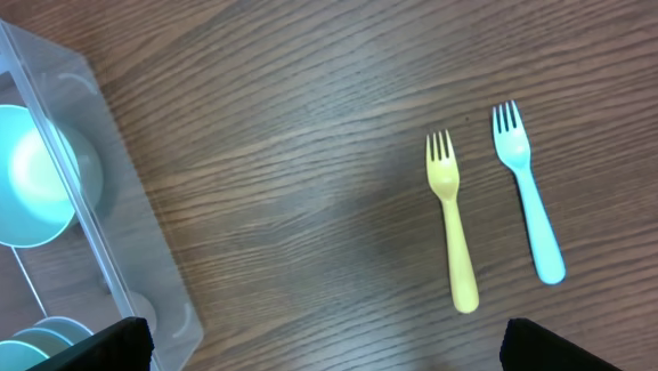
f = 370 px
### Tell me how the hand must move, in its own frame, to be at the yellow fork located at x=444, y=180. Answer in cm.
right 10.2 cm / down 4.0 cm / forward 21.8 cm

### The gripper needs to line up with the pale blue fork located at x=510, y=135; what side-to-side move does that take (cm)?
right 15.2 cm

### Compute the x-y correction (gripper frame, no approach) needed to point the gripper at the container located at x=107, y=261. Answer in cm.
left 15.0 cm / down 7.3 cm

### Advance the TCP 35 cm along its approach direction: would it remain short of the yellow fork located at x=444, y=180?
no

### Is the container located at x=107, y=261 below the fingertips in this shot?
no

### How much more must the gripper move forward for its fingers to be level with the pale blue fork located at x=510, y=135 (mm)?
223 mm

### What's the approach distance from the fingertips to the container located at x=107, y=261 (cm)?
14.4 cm

